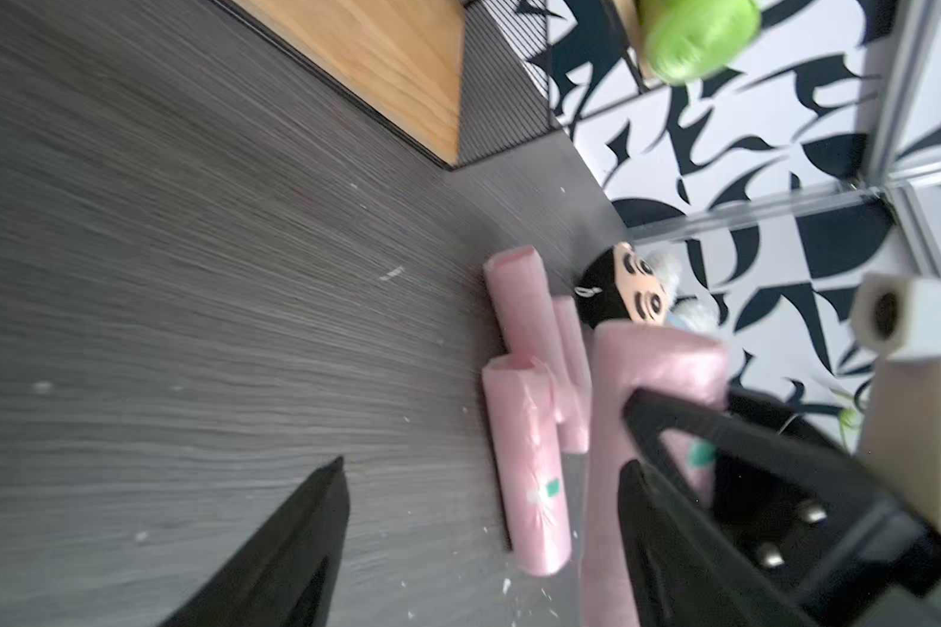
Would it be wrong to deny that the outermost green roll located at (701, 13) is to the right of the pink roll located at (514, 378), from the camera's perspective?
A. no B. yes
B
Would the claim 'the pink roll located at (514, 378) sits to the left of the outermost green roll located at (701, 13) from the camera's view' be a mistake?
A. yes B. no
B
